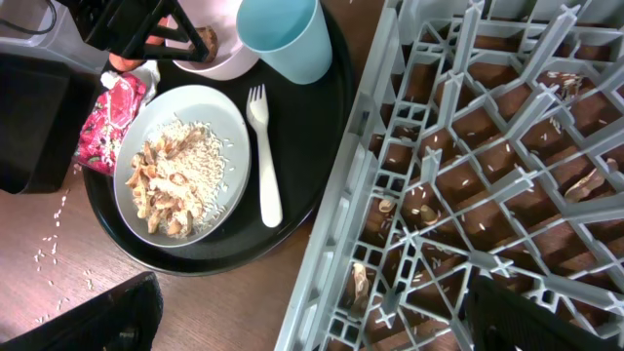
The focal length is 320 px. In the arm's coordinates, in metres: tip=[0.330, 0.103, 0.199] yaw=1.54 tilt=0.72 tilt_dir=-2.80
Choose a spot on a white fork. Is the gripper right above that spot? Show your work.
White fork: at (256, 100)
Spot straight below the gripper: (377, 264)
Gap right in the picture: about -0.123 m
Gap up in the picture: about 0.170 m
Picture right, in the arm's axes = (cos(yaw), sin(yaw)) = (cos(1.54), sin(1.54)) = (0.031, 1.000)
Picture up, in the arm's axes = (-sin(yaw), cos(yaw)) = (-1.000, 0.031)
Move = gap right * picture right + gap up * picture up = -0.123 * (0.031, 1.000) + 0.170 * (-1.000, 0.031) = (-0.174, -0.118) m
New position = tip + move = (0.330, 0.103) + (-0.174, -0.118) = (0.156, -0.015) m
Length of the move = sqrt((-0.174)^2 + (-0.118)^2) = 0.210 m
Lined up (within 0.02 m)? 0.210 >= 0.02, so no
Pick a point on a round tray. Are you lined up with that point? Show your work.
Round tray: at (308, 107)
Spot straight below the gripper: (377, 264)
Gap right in the picture: about -0.067 m
Gap up in the picture: about 0.159 m
Picture right, in the arm's axes = (cos(yaw), sin(yaw)) = (cos(1.54), sin(1.54)) = (0.031, 1.000)
Picture up, in the arm's axes = (-sin(yaw), cos(yaw)) = (-1.000, 0.031)
Move = gap right * picture right + gap up * picture up = -0.067 * (0.031, 1.000) + 0.159 * (-1.000, 0.031) = (-0.161, -0.062) m
New position = tip + move = (0.330, 0.103) + (-0.161, -0.062) = (0.169, 0.041) m
Length of the move = sqrt((-0.161)^2 + (-0.062)^2) = 0.173 m
Lined up (within 0.02 m)? 0.173 >= 0.02, so no
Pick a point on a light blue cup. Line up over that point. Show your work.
Light blue cup: at (280, 24)
Spot straight below the gripper: (377, 264)
Gap right in the picture: about -0.083 m
Gap up in the picture: about 0.230 m
Picture right, in the arm's axes = (cos(yaw), sin(yaw)) = (cos(1.54), sin(1.54)) = (0.031, 1.000)
Picture up, in the arm's axes = (-sin(yaw), cos(yaw)) = (-1.000, 0.031)
Move = gap right * picture right + gap up * picture up = -0.083 * (0.031, 1.000) + 0.230 * (-1.000, 0.031) = (-0.233, -0.076) m
New position = tip + move = (0.330, 0.103) + (-0.233, -0.076) = (0.097, 0.027) m
Length of the move = sqrt((-0.233)^2 + (-0.076)^2) = 0.245 m
Already lined up (within 0.02 m)? 0.245 >= 0.02, so no
